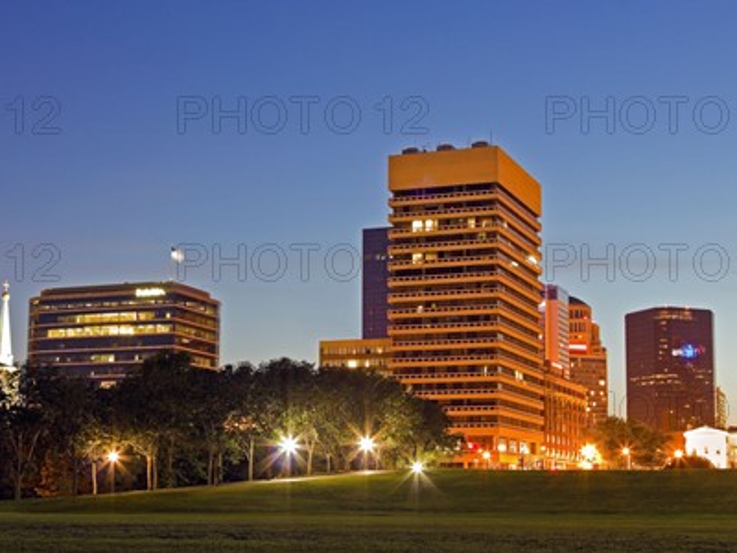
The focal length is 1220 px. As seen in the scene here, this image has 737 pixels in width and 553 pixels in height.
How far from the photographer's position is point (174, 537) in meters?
48.2

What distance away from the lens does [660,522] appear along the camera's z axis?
69.6 m

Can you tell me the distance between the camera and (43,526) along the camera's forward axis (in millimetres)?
58744

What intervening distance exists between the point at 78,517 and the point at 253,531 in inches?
1011

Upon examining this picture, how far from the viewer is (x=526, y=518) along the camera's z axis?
74.4 metres

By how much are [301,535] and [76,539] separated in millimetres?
8980

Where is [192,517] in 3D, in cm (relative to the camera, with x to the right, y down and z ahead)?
(-1088, 1488, 7493)

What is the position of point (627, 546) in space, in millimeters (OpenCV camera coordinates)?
(9142, 9541, 42914)

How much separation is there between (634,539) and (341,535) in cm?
1170

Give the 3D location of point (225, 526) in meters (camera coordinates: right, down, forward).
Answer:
(-7.01, 12.26, 59.48)

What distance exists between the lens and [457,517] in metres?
77.0

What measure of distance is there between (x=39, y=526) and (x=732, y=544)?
32679 millimetres

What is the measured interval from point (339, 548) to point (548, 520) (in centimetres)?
3258

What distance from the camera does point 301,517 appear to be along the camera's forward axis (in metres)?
75.4

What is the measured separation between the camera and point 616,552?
40042 millimetres

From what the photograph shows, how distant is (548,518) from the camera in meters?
75.0

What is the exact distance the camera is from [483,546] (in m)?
42.3
